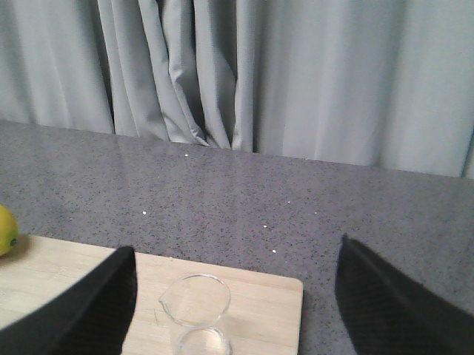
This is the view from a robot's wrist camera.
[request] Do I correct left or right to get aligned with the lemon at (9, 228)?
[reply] left
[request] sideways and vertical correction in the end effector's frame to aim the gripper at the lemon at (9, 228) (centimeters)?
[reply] 23.2 to the left; 11.7 down
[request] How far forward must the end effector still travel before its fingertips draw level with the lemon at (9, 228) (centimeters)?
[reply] 23.3
